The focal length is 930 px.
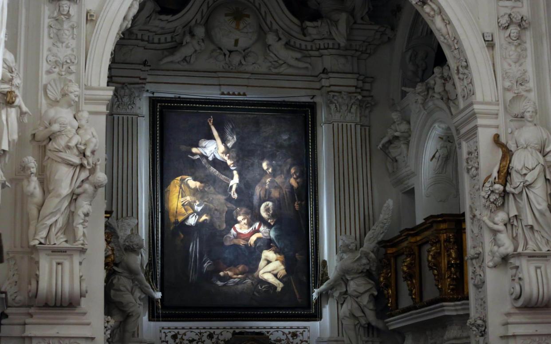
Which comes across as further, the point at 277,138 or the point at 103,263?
the point at 277,138

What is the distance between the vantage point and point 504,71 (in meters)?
11.3

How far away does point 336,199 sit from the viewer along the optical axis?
15688 millimetres

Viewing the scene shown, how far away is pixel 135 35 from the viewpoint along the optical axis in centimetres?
1545

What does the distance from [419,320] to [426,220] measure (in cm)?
154

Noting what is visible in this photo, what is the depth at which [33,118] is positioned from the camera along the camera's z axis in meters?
10.1

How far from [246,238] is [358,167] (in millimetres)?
2246

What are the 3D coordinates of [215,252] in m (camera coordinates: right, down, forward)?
(-0.98, 1.32, 15.34)

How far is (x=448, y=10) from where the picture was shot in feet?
37.5

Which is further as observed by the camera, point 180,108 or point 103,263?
point 180,108

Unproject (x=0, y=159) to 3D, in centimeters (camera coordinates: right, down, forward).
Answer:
(-263, -12, 890)

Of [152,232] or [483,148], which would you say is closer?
[483,148]

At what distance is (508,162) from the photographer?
10.7m

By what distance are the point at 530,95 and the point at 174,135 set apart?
6536 millimetres

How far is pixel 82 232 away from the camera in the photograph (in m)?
9.76

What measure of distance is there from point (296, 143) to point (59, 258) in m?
7.09

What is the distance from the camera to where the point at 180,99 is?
1584 centimetres

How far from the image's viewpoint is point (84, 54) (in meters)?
10.4

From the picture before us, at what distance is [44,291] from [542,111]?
6.12 meters

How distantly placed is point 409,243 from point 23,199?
237 inches

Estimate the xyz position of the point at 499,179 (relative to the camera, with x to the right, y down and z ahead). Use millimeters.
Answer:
(2574, 89, 10703)
